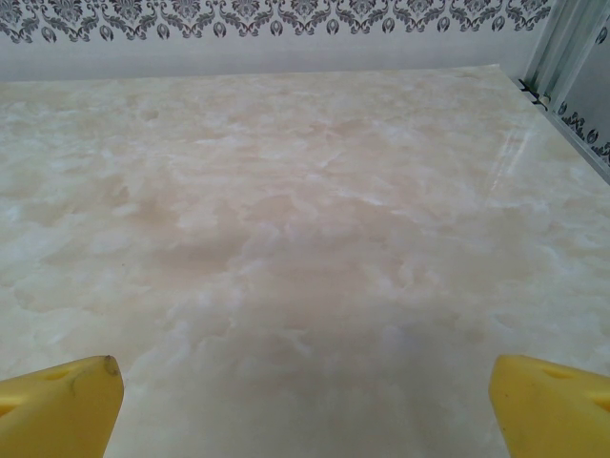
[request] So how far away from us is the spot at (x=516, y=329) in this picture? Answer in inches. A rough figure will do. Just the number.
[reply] 8
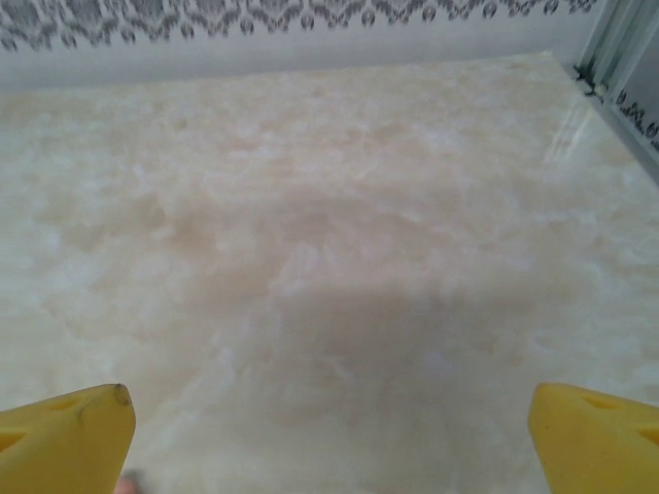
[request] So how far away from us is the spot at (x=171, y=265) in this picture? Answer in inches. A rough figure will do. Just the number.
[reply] 11
